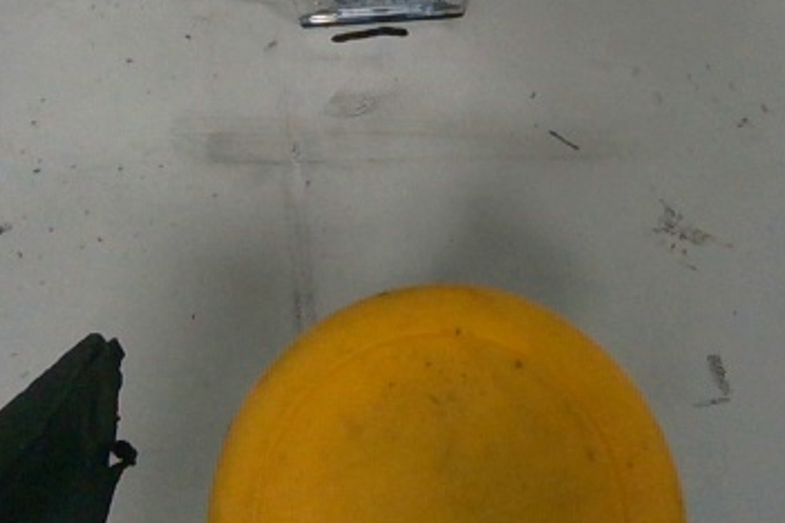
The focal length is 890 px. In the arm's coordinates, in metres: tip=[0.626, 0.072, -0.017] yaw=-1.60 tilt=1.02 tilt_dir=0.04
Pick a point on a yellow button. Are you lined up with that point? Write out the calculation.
Yellow button: pixel (448, 474)
Where the gripper would land, going straight down: (453, 337)
Offset right in the picture: about 0.000 m
Offset up in the picture: about -0.018 m
Picture right, in the arm's axes = (cos(yaw), sin(yaw)) = (cos(-1.60), sin(-1.60)) = (-0.029, -1.000)
Picture up, in the arm's axes = (-sin(yaw), cos(yaw)) = (1.000, -0.029)
Move = offset right * picture right + offset up * picture up = 0.000 * (-0.029, -1.000) + (-0.018) * (1.000, -0.029) = (-0.018, 0.001) m
Target = tip + move = (0.626, 0.072) + (-0.018, 0.001) = (0.608, 0.073) m
Length of the move = sqrt((-0.018)^2 + 0.001^2) = 0.018 m
Lined up (within 0.02 m)? 0.018 < 0.02, so yes
